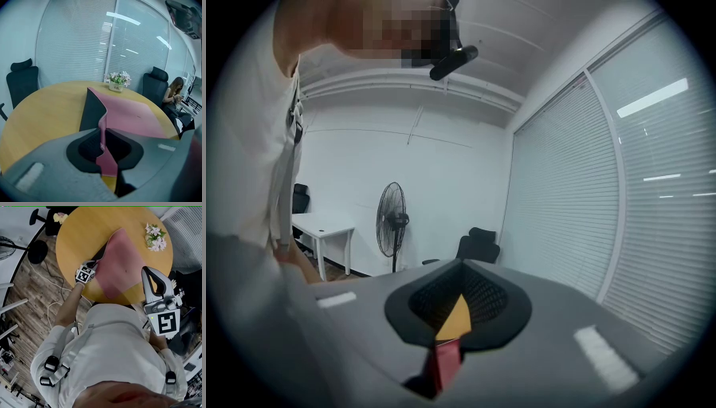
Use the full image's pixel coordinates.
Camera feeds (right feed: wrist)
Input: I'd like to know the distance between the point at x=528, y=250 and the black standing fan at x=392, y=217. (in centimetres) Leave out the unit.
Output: 134.5
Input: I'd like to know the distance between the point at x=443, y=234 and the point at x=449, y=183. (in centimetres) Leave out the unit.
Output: 68.5
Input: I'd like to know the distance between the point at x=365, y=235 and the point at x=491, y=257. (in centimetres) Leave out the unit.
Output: 168.0
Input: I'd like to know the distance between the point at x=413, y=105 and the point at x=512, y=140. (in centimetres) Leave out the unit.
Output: 158.9
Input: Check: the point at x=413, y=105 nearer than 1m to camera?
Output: no
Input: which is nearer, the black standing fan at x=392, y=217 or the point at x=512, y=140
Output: black standing fan at x=392, y=217
